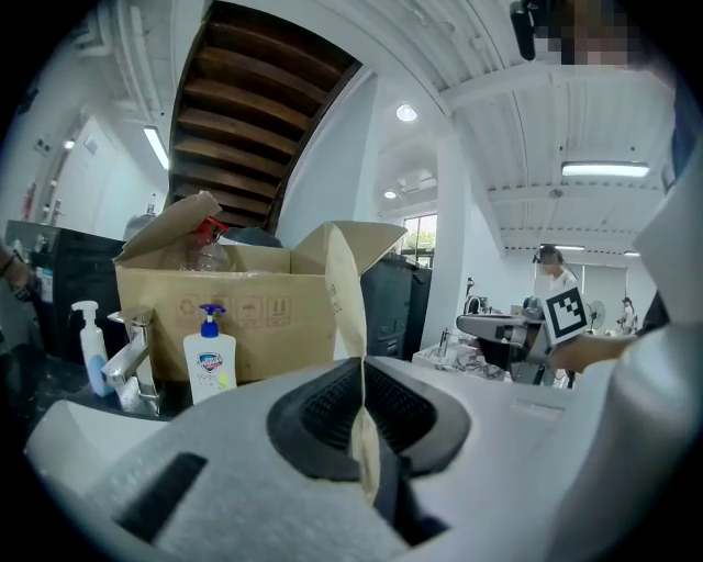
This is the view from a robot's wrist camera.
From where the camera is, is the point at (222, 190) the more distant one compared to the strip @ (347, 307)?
yes
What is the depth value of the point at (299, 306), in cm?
Depth: 35.6 cm.
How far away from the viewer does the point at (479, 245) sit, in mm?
The depth is 4771 mm.
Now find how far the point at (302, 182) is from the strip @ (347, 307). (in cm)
It comes to 177.3 cm.
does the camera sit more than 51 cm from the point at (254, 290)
no
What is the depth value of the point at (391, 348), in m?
That's 1.094 m.
